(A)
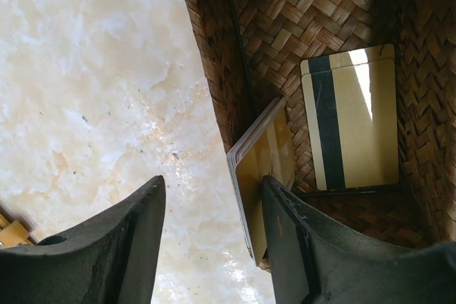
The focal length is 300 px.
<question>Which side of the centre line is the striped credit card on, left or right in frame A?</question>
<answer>right</answer>
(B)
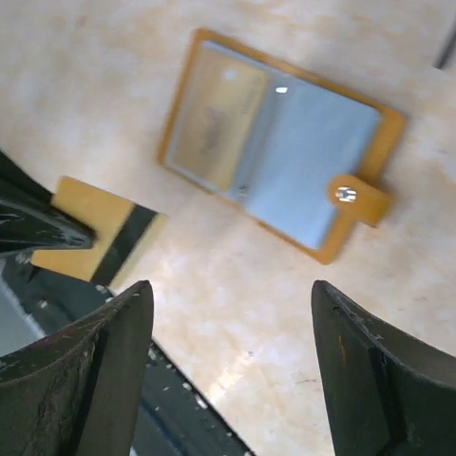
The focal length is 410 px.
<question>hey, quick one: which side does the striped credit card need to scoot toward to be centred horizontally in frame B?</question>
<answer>right</answer>
